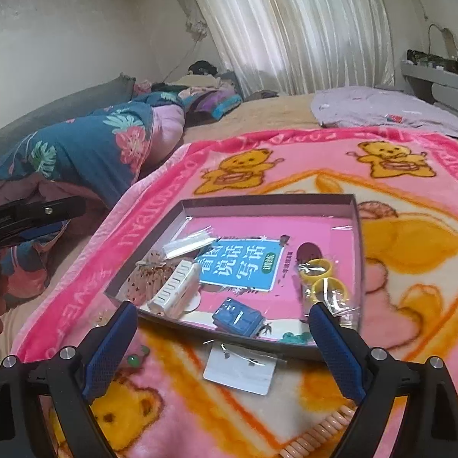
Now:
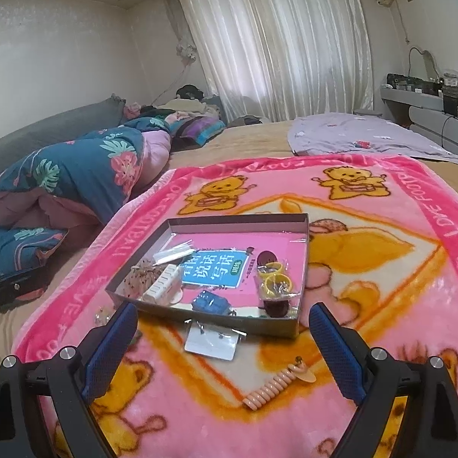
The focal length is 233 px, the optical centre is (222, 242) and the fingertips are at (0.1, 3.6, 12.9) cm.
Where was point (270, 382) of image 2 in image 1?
[315, 429]
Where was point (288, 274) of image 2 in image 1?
[339, 276]
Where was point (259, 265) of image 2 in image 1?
[300, 262]
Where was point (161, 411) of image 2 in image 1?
[174, 456]
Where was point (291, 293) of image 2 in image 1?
[347, 306]
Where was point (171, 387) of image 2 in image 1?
[186, 428]
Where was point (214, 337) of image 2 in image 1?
[243, 364]
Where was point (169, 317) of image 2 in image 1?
[183, 331]
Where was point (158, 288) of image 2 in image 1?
[168, 295]
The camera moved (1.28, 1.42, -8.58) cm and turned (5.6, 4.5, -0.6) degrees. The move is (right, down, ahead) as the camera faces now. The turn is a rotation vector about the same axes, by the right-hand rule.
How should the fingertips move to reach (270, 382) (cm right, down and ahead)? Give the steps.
Same point in image 1: (315, 429)
Lens distortion: too large to triangulate
Depth: about 19.9 cm
Right of the camera: about 4.8 cm
Down from the camera: about 14.0 cm
Offset = (right, down, depth) - fingertips = (4.8, 14.0, 19.9) - (0.1, 3.6, 12.9) = (4.7, 10.4, 7.0) cm
Between the fingers? no
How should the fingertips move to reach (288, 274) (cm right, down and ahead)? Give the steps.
Same point in image 1: (339, 276)
Lens distortion: too large to triangulate
Depth: about 33.5 cm
Right of the camera: about 9.8 cm
Down from the camera: about 4.7 cm
Offset = (right, down, depth) - fingertips = (9.8, 4.7, 33.5) - (0.1, 3.6, 12.9) = (9.7, 1.1, 20.6) cm
Between the fingers? no
